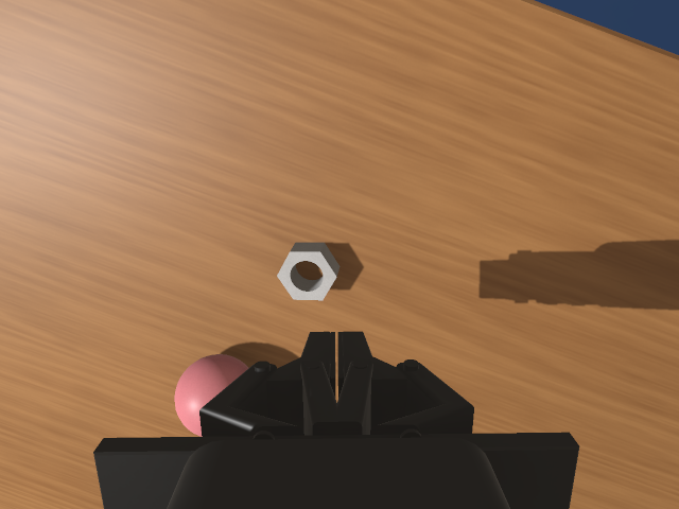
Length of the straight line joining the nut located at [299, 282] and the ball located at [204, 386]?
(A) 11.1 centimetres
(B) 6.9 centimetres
B
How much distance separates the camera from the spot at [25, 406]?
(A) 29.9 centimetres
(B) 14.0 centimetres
A
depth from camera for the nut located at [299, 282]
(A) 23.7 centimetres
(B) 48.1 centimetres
A
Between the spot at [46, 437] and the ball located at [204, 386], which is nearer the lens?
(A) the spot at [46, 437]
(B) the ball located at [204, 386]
B
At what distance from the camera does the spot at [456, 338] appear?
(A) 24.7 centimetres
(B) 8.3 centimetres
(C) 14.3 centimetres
A
